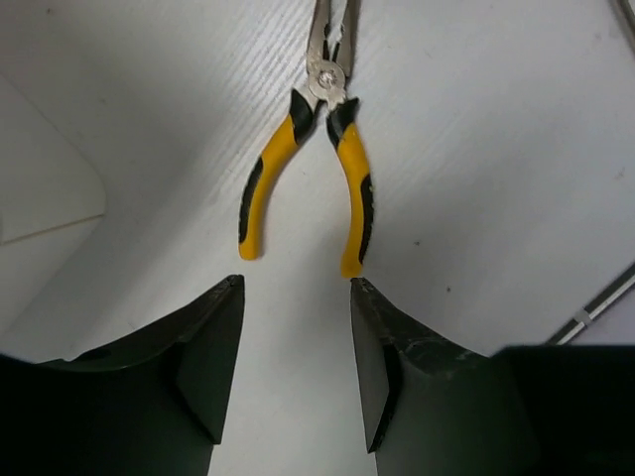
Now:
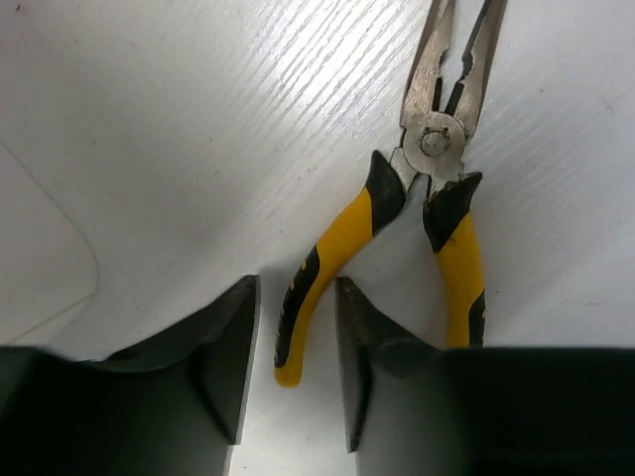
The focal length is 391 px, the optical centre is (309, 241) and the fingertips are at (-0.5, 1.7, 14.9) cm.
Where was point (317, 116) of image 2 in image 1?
[255, 72]
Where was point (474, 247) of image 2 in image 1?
[359, 144]
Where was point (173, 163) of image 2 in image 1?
[160, 110]
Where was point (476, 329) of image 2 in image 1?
[367, 196]
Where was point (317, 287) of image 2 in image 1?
[262, 181]
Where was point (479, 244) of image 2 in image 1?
[363, 143]
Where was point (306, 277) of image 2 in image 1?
[255, 175]
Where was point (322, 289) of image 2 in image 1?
[267, 183]
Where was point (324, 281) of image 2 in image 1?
[267, 177]
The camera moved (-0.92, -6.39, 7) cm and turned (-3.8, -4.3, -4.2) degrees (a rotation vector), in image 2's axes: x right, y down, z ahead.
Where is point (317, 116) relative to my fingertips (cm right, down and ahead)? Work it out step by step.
In image 1: (255, 72)
Lens distortion: small
Without the rotation = (255, 72) rotated by (3.8, 4.3, 4.2) degrees = (297, 39)
Shift in y = 39 − 116 = -77 px
Pixels from centre = 39 − 241 = -202 px
Depth = (focal length × move down − pixels from centre × move ahead) ÷ shift = (391 × (-6.39) − (-202) × 7) ÷ (-77) = (-2498.49 − (-1414)) ÷ (-77) = -1084.49 ÷ (-77) = 14.1 cm
Right of the camera = (x − centre x) × depth ÷ focal length = (317 − 309) × 14.1 ÷ 391 = 0.3 cm
Down from the camera = (y − centre y) × depth ÷ focal length = (116 − 241) × 14.1 ÷ 391 = -4.5 cm
Offset = (right, down, depth) − fingertips = (0.3, -4.5, 14.1) − (-0.5, 1.7, 14.9) = (0.8, -6.2, -0.8) cm
Between the fingers? no
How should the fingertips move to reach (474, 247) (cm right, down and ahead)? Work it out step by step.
In image 1: (359, 144)
Lens distortion: small
Without the rotation = (359, 144) rotated by (3.8, 4.3, 4.2) degrees = (399, 120)
Shift in y = 120 − 247 = -127 px
Pixels from centre = 120 − 241 = -121 px
Depth = (focal length × move down − pixels from centre × move ahead) ÷ shift = (391 × (-6.39) − (-121) × 7) ÷ (-127) = (-2498.49 − (-847)) ÷ (-127) = -1651.49 ÷ (-127) = 13.0 cm
Right of the camera = (x − centre x) × depth ÷ focal length = (474 − 309) × 13.0 ÷ 391 = 5.5 cm
Down from the camera = (y − centre y) × depth ÷ focal length = (247 − 241) × 13.0 ÷ 391 = 0.2 cm
Offset = (right, down, depth) − fingertips = (5.5, 0.2, 13.0) − (-0.5, 1.7, 14.9) = (6.0, -1.5, -1.9) cm
Between the fingers? no
